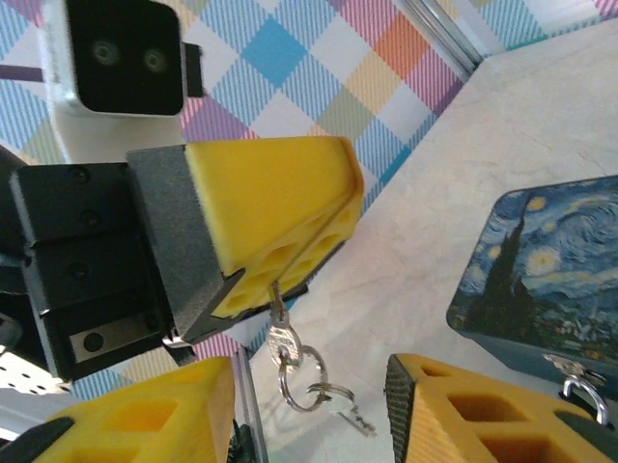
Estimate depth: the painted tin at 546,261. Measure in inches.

9.8

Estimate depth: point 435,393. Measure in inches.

2.7

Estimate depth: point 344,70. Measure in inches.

27.8

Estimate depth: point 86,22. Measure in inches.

5.0

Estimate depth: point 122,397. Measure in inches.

2.8

